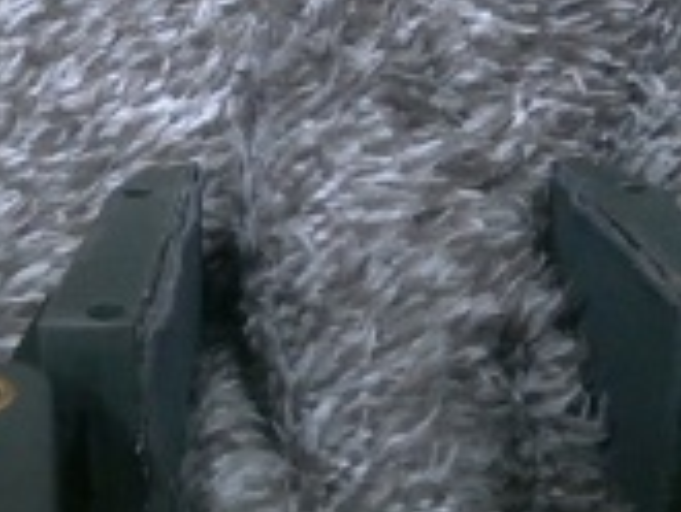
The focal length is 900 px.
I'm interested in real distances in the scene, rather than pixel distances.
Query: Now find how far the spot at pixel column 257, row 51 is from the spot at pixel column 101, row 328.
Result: Somewhere around 5.6 centimeters.
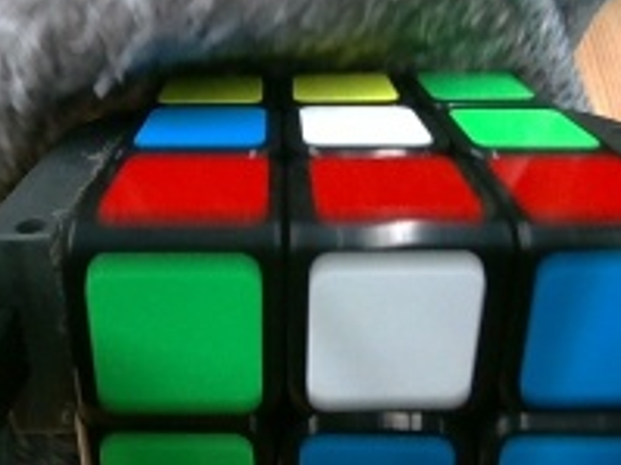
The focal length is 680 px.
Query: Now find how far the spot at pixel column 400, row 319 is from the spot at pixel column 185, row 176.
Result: Somewhere around 2.6 centimeters.
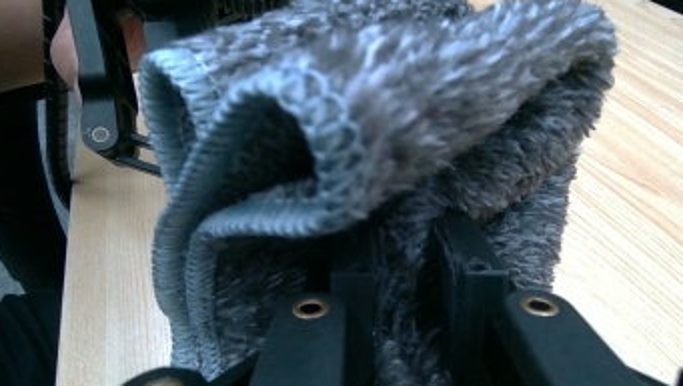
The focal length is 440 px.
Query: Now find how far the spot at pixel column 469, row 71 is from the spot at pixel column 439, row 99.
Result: Somewhere around 0.8 centimeters.
